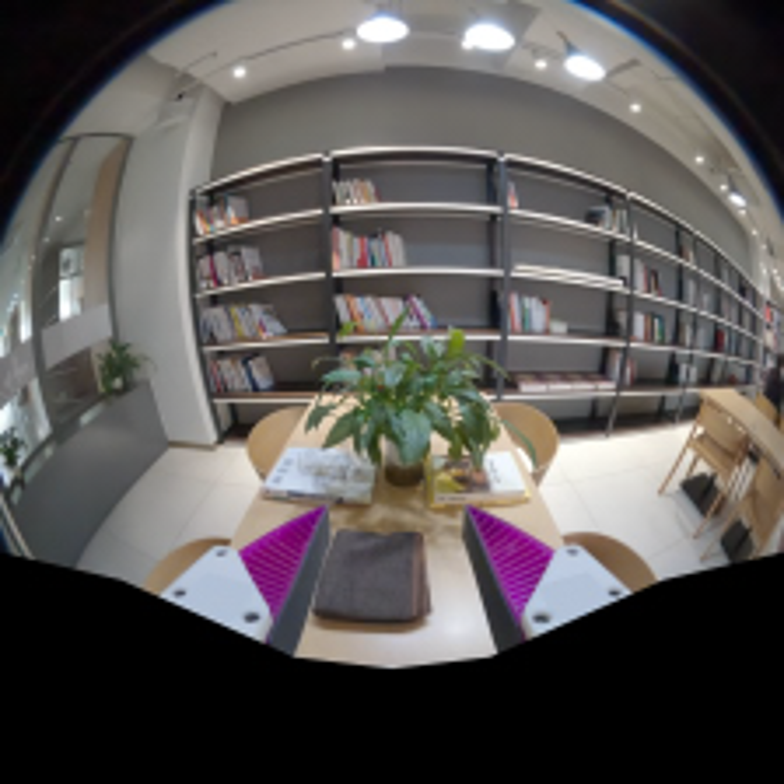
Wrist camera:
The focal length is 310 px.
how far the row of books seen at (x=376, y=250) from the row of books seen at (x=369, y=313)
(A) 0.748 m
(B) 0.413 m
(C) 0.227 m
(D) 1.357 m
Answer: B
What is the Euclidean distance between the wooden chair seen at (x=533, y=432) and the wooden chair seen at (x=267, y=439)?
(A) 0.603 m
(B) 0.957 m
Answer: B
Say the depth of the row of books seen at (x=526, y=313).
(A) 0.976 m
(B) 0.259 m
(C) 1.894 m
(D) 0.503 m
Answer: C
